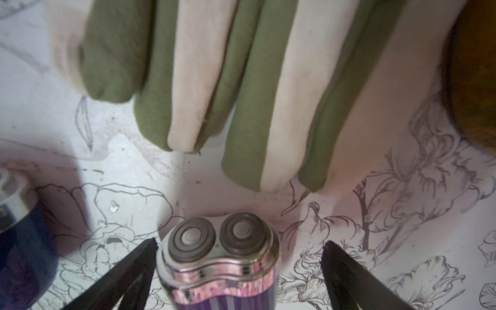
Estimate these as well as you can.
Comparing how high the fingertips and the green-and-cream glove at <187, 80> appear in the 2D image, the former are lower.
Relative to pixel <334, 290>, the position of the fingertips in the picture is higher.
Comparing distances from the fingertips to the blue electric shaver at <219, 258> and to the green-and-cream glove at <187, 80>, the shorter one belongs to the blue electric shaver.
